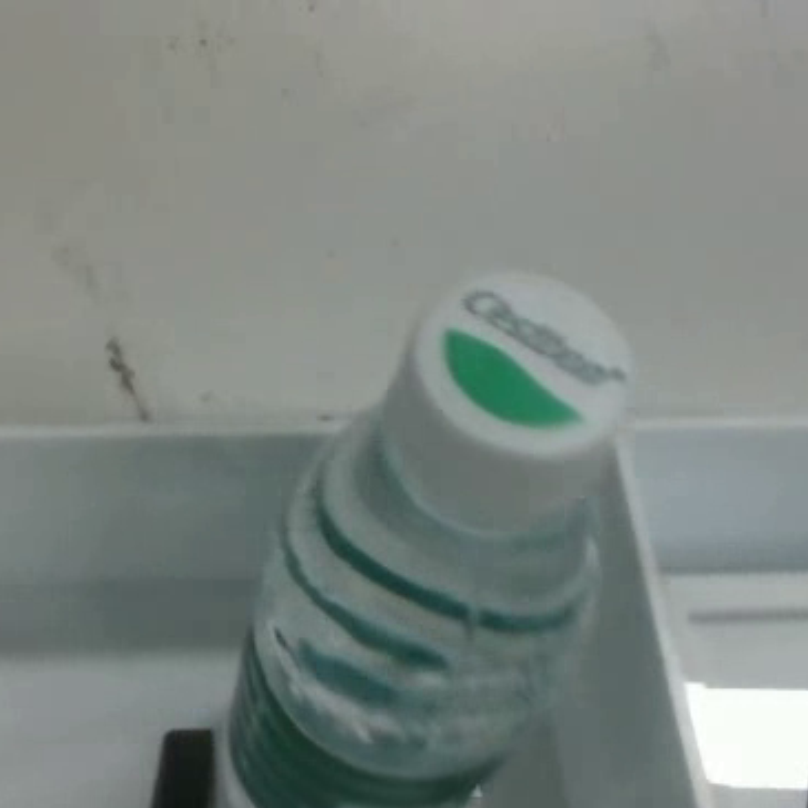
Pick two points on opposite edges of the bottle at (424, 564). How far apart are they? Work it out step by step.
Real size ≈ 5.9 cm
Opposite edges: (285, 516), (584, 620)
Size in pixels = √((584 - 285)² + (620 - 516)²) = 317 px
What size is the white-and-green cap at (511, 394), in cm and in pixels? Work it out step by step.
Real size ≈ 4.1 cm
Opposite edges: (454, 524), (560, 285)
Size in pixels = √((560 - 454)² + (524 - 285)²) = 261 px
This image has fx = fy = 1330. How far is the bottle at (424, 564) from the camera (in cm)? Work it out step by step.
Distance from the camera = focal length × real size / size in pixels = 1330 × 5.9 / 317 = 24.8 cm
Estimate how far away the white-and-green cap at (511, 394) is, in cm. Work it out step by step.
Distance from the camera = focal length × real size / size in pixels = 1330 × 4.1 / 261 = 20.9 cm
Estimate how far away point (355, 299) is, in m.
0.426
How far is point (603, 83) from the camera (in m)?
0.485
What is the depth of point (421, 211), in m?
0.447
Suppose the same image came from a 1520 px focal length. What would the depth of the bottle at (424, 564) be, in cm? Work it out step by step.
Distance from the camera = focal length × real size / size in pixels = 1520 × 5.9 / 317 = 28.3 cm
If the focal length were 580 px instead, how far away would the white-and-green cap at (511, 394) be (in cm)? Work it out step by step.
Distance from the camera = focal length × real size / size in pixels = 580 × 4.1 / 261 = 9.1 cm
